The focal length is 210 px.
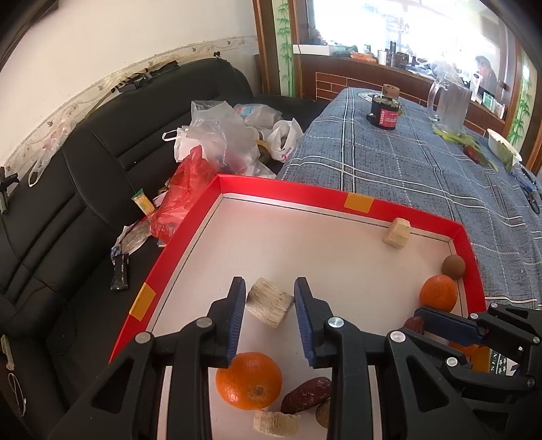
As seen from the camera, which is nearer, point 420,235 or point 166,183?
point 420,235

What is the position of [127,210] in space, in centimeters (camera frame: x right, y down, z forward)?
(-54.4, -7.3, 66.8)

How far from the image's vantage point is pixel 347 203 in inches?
6.93

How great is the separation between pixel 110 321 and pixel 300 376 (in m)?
0.632

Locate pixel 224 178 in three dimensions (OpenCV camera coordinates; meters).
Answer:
(-0.043, -0.048, 0.192)

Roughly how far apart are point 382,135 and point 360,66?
78.5 centimetres

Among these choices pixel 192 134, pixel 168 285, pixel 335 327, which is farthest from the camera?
pixel 192 134

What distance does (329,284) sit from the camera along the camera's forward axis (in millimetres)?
147

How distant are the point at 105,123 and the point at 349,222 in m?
0.885

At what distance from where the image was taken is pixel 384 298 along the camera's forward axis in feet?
0.446

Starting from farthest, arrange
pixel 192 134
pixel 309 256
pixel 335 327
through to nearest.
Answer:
pixel 192 134
pixel 309 256
pixel 335 327

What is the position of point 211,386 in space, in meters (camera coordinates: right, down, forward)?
(-0.036, 0.098, 0.100)

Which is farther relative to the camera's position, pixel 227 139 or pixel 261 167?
pixel 261 167

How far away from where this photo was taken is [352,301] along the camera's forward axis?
0.449 ft

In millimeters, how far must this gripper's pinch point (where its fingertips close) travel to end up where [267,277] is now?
21

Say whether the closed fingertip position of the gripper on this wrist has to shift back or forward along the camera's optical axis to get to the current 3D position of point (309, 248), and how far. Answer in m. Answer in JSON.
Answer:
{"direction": "forward", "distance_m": 0.037}

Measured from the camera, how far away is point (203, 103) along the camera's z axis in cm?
61.5

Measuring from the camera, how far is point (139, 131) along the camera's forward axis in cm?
65.6

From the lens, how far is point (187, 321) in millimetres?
128

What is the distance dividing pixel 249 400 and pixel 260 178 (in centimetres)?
16.8

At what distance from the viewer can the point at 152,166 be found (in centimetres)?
71.9

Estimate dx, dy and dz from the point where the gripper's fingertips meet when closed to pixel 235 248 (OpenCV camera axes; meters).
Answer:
(-0.027, -0.019, 0.039)

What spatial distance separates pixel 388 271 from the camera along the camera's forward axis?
0.150 metres

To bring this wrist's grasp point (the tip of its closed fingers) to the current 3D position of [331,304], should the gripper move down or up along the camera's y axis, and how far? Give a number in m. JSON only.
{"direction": "down", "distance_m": 0.018}

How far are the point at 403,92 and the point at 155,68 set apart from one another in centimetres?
123.4

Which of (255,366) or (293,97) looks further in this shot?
(293,97)

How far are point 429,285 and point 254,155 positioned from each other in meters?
0.650
